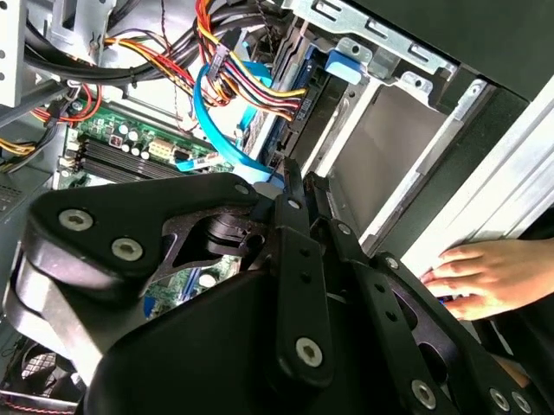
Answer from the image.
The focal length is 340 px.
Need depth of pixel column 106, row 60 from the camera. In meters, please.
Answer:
0.297 meters.
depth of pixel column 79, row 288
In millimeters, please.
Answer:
67 millimeters.
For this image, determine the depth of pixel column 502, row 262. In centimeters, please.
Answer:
40.7 centimeters.
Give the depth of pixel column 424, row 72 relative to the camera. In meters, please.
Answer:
0.164 meters.
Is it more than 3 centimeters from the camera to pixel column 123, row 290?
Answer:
Yes.
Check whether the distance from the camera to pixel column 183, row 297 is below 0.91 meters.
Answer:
Yes.
